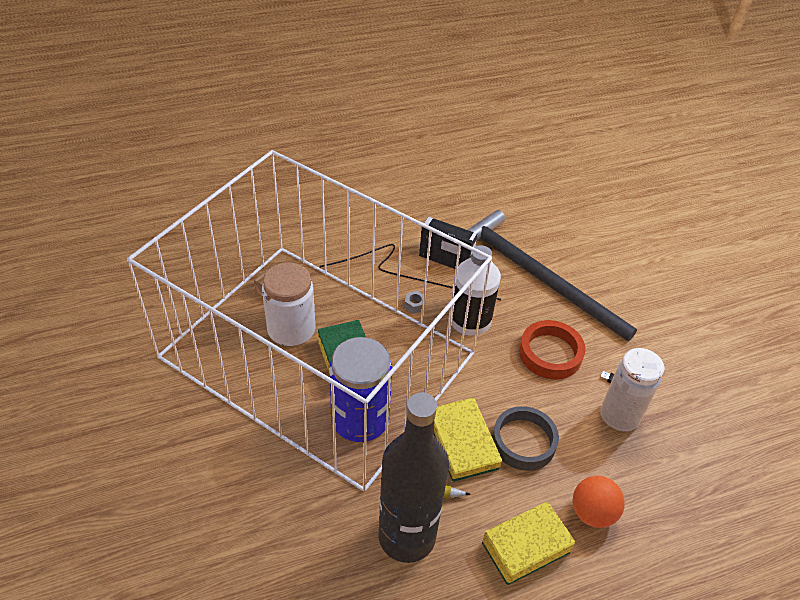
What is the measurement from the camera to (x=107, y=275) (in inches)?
50.87

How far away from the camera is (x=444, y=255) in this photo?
1.325m

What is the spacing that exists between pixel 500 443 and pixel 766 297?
584 mm

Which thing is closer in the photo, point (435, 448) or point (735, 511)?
point (435, 448)

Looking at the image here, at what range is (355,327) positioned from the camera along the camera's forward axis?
3.922 feet

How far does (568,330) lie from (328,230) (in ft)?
1.519

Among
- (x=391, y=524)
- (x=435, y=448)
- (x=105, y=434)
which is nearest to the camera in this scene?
(x=435, y=448)

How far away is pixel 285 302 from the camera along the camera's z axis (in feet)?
3.715

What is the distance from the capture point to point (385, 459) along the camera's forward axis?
86.2cm

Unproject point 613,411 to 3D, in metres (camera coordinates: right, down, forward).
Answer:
(0.306, 0.160, 1.104)

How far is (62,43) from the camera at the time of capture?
1764mm

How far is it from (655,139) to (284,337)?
0.922m

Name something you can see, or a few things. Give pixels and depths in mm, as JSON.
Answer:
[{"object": "sponge", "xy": [527, 542], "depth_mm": 974}]

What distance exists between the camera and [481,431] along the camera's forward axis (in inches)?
42.96

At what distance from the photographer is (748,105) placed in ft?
5.635

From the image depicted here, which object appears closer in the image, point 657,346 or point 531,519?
point 531,519

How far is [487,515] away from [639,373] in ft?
0.918

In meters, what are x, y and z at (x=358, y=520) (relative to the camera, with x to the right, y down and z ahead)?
(-0.055, 0.292, 1.020)
